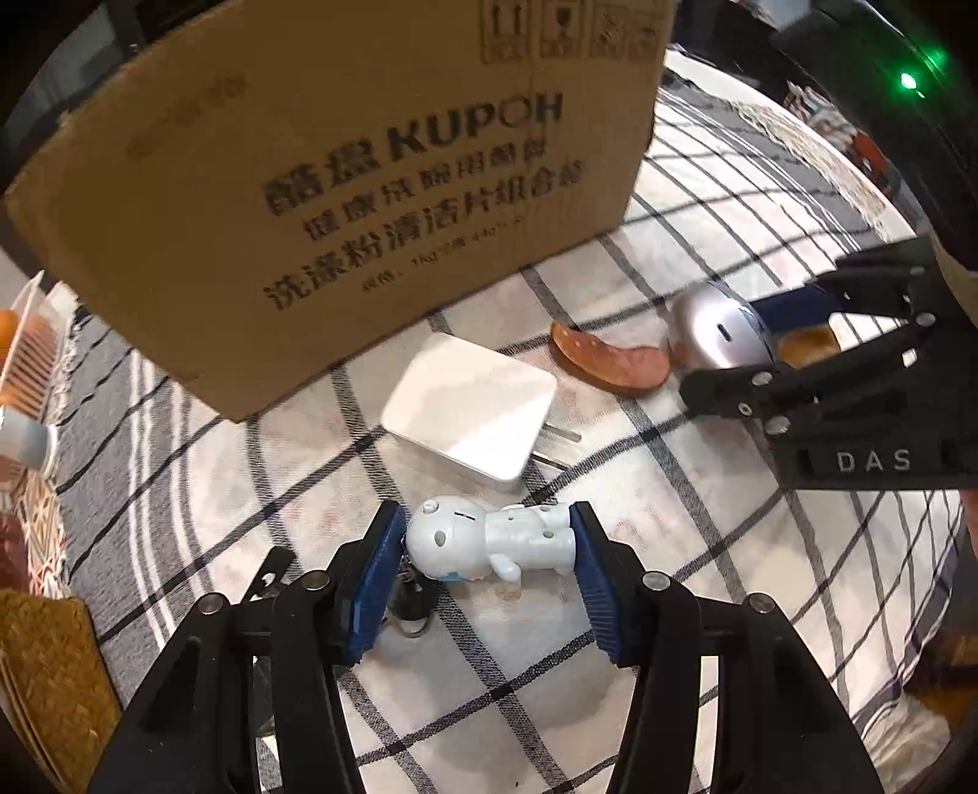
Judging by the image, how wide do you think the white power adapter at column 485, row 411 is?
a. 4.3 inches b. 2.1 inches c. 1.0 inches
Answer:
b.
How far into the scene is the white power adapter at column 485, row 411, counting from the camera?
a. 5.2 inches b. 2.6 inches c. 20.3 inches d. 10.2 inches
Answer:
a.
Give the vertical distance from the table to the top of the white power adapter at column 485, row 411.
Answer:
0.9 inches.
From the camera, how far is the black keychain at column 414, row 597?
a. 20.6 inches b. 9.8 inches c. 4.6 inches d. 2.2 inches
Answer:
c.
